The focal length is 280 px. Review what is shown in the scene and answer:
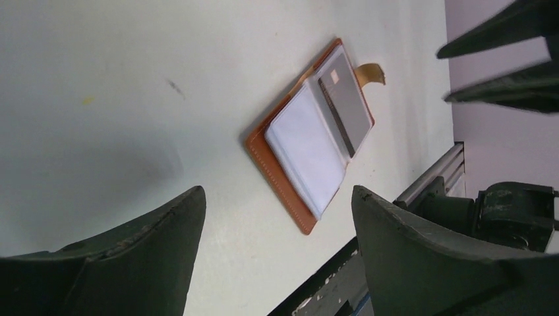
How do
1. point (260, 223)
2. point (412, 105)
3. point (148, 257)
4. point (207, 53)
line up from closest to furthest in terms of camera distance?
point (148, 257)
point (207, 53)
point (260, 223)
point (412, 105)

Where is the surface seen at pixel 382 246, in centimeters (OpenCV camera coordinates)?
(3.8, 3.3, 10.5)

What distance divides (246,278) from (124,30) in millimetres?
165

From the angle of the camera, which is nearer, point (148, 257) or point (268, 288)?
point (148, 257)

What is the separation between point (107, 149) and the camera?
132 millimetres

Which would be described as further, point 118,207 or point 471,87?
point 471,87

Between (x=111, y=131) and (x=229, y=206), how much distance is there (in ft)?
0.27

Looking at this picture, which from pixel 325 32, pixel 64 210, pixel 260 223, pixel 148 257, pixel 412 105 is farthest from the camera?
pixel 412 105

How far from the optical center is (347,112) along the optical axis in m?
0.27

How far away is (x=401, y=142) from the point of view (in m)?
0.39

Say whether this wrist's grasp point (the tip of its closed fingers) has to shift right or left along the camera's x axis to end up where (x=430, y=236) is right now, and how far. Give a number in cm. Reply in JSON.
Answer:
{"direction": "right", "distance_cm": 4.4}

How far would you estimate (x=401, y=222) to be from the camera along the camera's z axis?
0.304ft

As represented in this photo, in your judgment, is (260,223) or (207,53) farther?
(260,223)

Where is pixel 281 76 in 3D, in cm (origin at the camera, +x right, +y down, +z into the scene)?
(0.1, -6.3, 21.8)

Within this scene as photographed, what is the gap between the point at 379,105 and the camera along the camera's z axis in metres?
0.34

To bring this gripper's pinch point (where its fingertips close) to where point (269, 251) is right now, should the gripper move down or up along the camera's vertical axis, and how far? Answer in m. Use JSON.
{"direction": "down", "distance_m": 0.051}

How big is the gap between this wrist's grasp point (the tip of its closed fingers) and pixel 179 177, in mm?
56

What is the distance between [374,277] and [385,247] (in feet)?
0.06

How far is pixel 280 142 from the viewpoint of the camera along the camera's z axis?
0.20 m

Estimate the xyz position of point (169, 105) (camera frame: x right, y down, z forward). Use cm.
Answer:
(-6.1, -2.9, 15.4)

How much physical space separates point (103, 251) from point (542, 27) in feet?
0.94

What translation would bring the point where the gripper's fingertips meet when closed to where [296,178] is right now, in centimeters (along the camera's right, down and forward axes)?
(1.3, -0.3, 6.6)

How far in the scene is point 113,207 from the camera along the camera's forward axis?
0.13 meters

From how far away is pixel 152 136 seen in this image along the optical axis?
147 mm

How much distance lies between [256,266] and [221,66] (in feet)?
0.45

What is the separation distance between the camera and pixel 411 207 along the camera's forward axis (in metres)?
0.40
